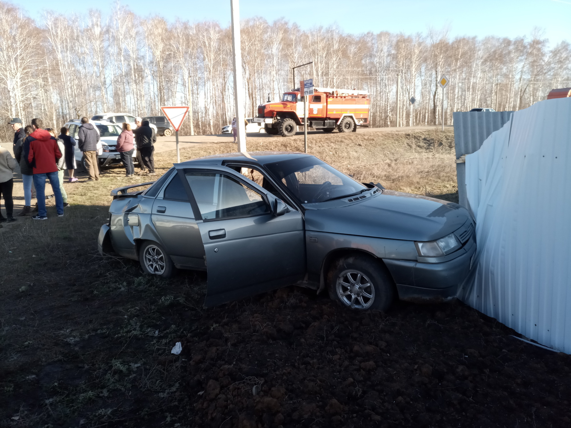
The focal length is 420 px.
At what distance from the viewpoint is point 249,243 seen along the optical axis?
160 inches

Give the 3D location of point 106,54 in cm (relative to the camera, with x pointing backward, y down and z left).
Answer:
(-5366, -2015, 2268)

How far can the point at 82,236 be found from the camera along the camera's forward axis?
784 cm

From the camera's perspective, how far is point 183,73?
5234cm

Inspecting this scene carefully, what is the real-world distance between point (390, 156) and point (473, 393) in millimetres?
19407

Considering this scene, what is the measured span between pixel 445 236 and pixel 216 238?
82.6 inches

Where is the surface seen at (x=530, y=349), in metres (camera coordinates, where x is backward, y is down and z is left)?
(-3.38, 1.08, -1.95)

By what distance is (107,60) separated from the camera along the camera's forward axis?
53875 mm

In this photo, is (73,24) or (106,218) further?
(73,24)

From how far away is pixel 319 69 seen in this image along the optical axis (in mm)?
51375

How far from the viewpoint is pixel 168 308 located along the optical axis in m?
4.65

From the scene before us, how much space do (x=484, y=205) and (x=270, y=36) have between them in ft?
178

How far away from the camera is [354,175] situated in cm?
1371

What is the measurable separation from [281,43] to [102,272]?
174 ft

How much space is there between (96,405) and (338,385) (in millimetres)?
1751

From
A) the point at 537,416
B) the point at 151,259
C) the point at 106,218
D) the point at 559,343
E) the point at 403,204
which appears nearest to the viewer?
the point at 537,416

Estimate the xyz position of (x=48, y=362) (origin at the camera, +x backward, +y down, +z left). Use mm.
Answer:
(-3676, 1286, 2056)

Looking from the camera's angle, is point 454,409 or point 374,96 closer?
point 454,409

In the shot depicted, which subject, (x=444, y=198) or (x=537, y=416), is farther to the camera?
(x=444, y=198)

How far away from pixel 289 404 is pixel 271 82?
56385mm

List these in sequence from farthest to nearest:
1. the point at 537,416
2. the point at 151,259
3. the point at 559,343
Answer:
the point at 151,259, the point at 559,343, the point at 537,416

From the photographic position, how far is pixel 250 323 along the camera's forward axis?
3.95 m

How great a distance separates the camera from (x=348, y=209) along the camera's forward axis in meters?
4.29
